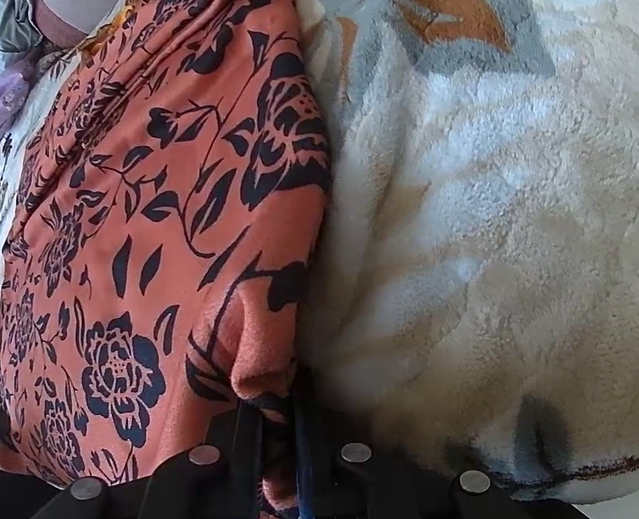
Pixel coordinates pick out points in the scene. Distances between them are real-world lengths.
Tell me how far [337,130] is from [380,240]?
0.136 ft

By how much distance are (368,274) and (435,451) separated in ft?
0.172

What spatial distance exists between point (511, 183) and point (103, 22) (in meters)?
0.668

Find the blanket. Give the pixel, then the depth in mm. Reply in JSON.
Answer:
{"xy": [547, 181], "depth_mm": 82}

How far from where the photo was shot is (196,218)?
0.154m

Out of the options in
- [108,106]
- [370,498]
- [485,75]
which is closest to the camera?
[370,498]

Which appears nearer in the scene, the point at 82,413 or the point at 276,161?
the point at 276,161

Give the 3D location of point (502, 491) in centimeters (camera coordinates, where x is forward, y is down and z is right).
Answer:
(6.4, 4.8, 4.1)

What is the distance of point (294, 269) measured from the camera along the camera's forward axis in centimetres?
10.9

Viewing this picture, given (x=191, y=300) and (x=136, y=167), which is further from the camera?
(x=136, y=167)

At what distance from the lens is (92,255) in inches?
8.26

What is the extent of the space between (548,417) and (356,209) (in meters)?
0.078

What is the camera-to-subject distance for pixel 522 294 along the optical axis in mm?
82

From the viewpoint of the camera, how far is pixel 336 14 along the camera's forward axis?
5.48 inches

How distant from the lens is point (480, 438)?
0.085 meters

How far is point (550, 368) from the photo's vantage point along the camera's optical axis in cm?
7.6

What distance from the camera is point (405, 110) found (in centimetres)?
10.8

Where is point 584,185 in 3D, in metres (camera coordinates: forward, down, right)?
(0.076, -0.018, 0.065)
